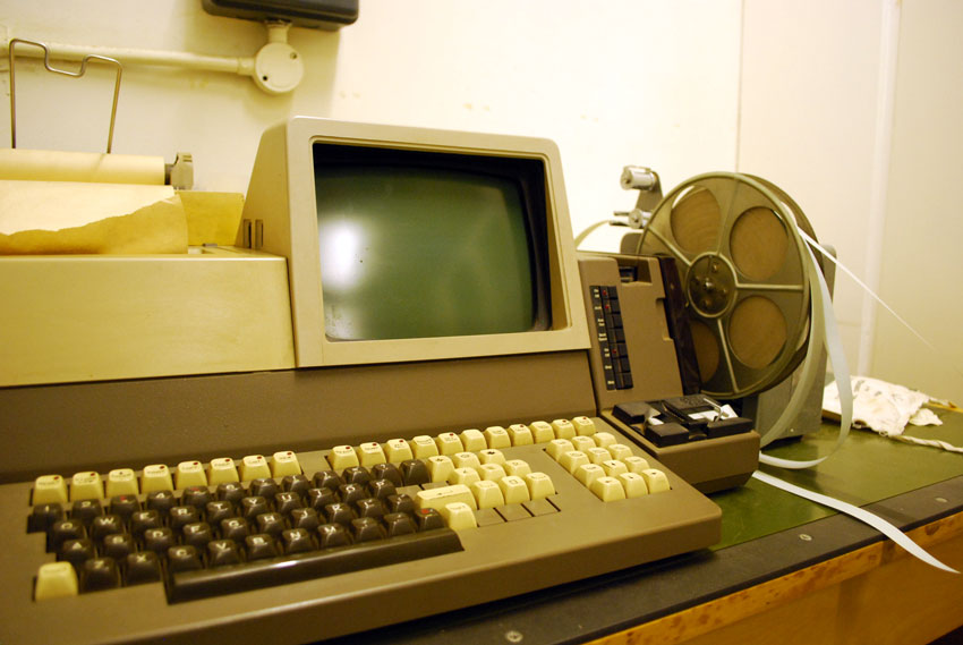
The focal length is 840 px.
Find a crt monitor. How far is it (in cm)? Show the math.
Position in the image: (417, 243)
Edges: (247, 198), (577, 283)
Span in the image = √((577 - 247)² + (283 - 198)²) = 341 px
Physical span ≈ 31.7 cm
Depth = focal length · physical span / span in the image = 840 · 31.7 / 341 = 78.1 cm
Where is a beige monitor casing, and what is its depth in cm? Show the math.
Position in the image: (299, 239)
Edges: (248, 198), (581, 294)
Span in the image = √((581 - 248)² + (294 - 198)²) = 347 px
Physical span ≈ 30.2 cm
Depth = focal length · physical span / span in the image = 840 · 30.2 / 347 = 73.1 cm
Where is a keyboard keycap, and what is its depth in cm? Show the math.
Position in the image: (312, 565)
Edges: (169, 590), (457, 540)
Span in the image = √((457 - 169)² + (590 - 540)²) = 292 px
Physical span ≈ 18.3 cm
Depth = focal length · physical span / span in the image = 840 · 18.3 / 292 = 52.6 cm
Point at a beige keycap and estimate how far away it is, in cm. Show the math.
Position in the image: (444, 497)
Edges: (415, 499), (474, 495)
Span in the image = √((474 - 415)² + (499 - 495)²) = 59 px
Physical span ≈ 4.2 cm
Depth = focal length · physical span / span in the image = 840 · 4.2 / 59 = 59.8 cm
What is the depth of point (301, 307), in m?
0.686
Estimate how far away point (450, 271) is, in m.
0.798
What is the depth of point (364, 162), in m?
0.776
